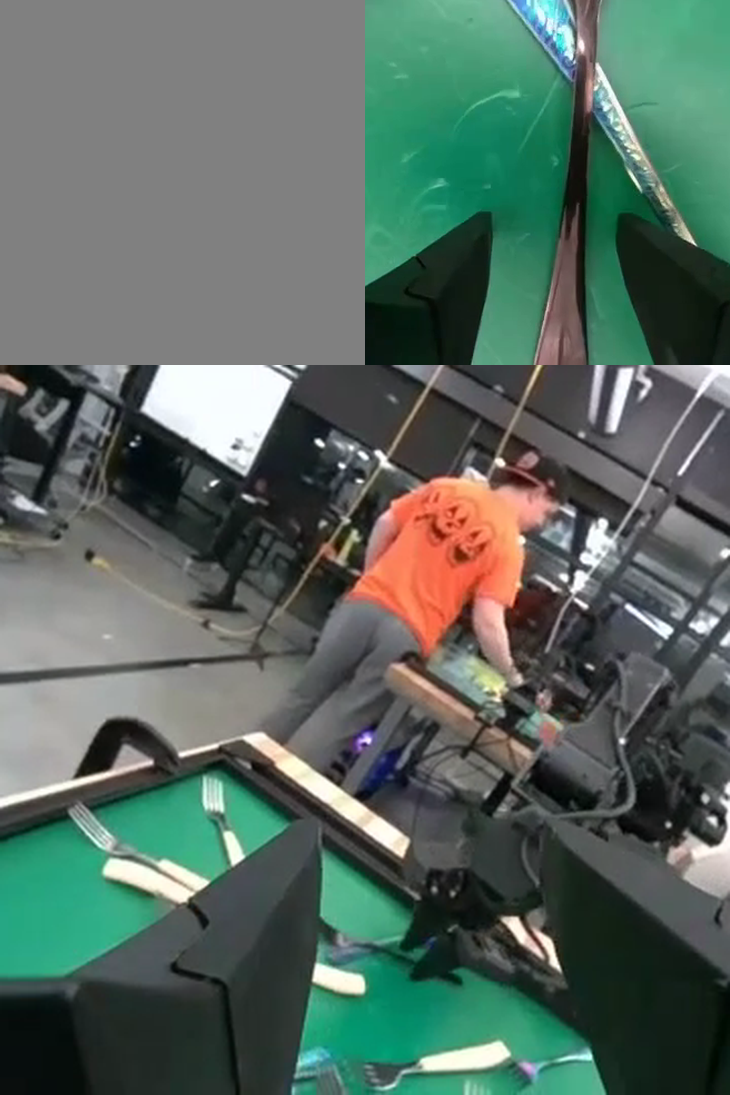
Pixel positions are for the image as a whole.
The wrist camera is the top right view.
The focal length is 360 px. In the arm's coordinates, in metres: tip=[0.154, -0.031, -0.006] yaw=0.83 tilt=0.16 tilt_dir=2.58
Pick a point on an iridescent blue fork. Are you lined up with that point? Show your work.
Iridescent blue fork: pixel (540, 10)
Spot straight below the gripper: (552, 220)
Gap right in the image ~ -0.004 m
Gap up in the image ~ 0.062 m
Image right, in the arm's axes = (cos(yaw), sin(yaw)) = (cos(0.83), sin(0.83)) = (0.675, 0.738)
Image up, in the arm's axes = (-sin(yaw), cos(yaw)) = (-0.738, 0.675)
Move = gap right * image right + gap up * image up = -0.004 * (0.675, 0.738) + 0.062 * (-0.738, 0.675) = (-0.048, 0.039) m
Target = tip + move = (0.154, -0.031) + (-0.048, 0.039) = (0.106, 0.008) m
Length of the move = sqrt((-0.048)**2 + 0.039**2) = 0.062 m
Lined up (within 0.02 m)? 0.062 >= 0.02, so no
